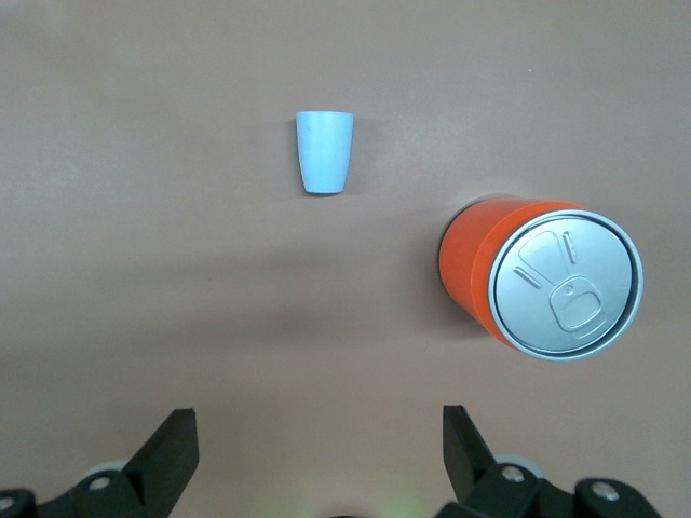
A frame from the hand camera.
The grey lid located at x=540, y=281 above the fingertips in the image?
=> Yes.
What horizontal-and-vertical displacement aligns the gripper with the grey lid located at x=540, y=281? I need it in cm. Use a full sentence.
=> For a straight-on approach to the grey lid located at x=540, y=281, shift the end effector 21.6 cm right and 0.6 cm up.
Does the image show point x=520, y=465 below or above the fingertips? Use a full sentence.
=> Point x=520, y=465 appears below the fingertips in the image.
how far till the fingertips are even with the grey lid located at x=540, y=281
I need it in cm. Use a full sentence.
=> Along the gripper's pointing direction, the grey lid located at x=540, y=281 lies ahead of the fingertips by 27.6 cm.
